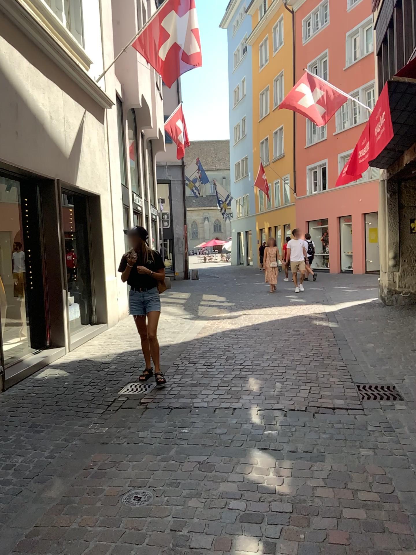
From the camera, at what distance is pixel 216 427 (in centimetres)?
356

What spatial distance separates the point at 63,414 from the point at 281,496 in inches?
85.9

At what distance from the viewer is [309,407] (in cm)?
391

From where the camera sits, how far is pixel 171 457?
308cm

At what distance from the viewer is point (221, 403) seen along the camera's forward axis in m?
4.08

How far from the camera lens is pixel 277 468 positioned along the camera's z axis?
9.36 feet

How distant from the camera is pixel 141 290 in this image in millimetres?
4863

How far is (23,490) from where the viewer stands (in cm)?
278

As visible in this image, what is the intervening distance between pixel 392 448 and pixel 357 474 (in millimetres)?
492

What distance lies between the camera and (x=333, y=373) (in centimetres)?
488

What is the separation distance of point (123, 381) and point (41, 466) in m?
1.78

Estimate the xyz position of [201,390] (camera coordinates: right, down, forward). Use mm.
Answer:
(-71, 1099, 4449)

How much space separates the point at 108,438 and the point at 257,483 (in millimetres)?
1296

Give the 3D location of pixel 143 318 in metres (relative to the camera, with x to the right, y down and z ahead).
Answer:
(-0.69, 0.45, 4.87)

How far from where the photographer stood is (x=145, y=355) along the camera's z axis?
15.9 ft

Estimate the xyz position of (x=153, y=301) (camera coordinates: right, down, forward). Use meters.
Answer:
(-0.58, 0.27, 4.91)

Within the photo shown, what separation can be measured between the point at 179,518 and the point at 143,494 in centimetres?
34
